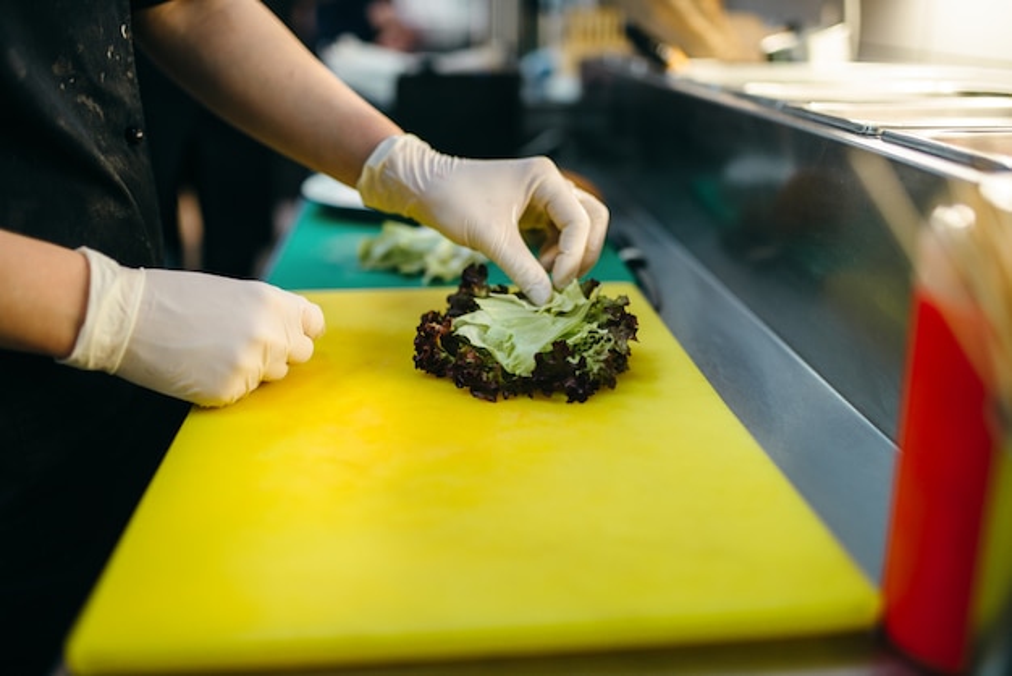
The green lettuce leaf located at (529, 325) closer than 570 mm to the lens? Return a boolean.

False

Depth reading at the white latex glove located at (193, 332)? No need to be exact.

That's 952 mm.

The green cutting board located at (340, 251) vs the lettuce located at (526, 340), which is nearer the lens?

The nearer one is the lettuce.

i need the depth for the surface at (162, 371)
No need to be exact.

Around 956 mm.

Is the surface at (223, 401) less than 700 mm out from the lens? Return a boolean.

False

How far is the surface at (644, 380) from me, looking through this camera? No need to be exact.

Maybe 1039 mm.

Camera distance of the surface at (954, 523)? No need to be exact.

Looks like 727 mm.

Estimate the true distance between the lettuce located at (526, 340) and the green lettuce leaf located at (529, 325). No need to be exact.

I'd say 22 mm.

